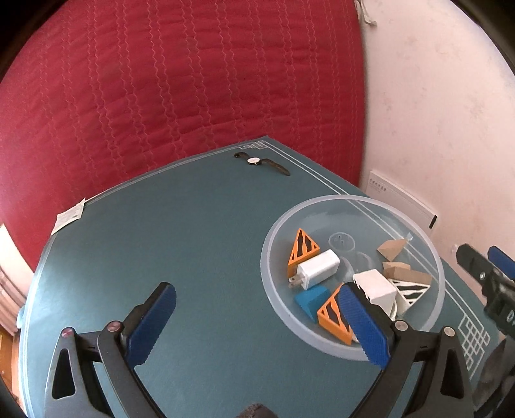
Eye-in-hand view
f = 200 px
farther from viewpoint the red quilted cover near x=176, y=80 vs the blue block near x=311, y=302 - The red quilted cover
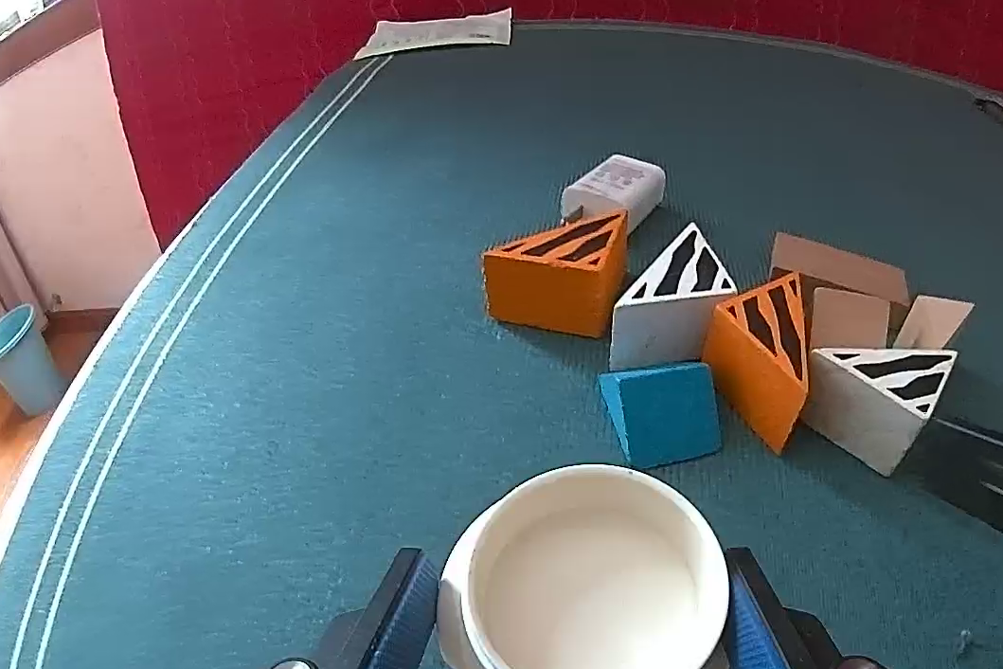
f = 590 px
farther from viewpoint the white bowl near x=591, y=592 vs the paper sheet near x=434, y=29 - The paper sheet
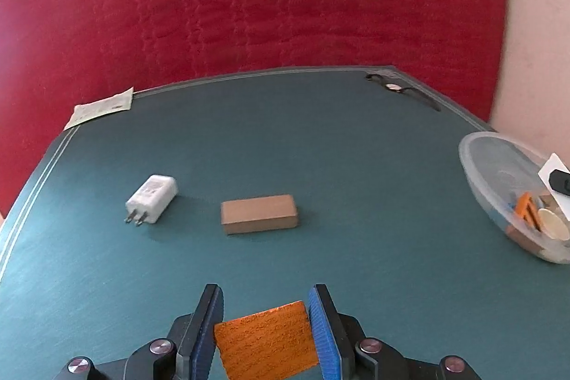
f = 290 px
farther from viewpoint the orange wedge block near x=267, y=345 vs the green table near x=383, y=216 - The green table
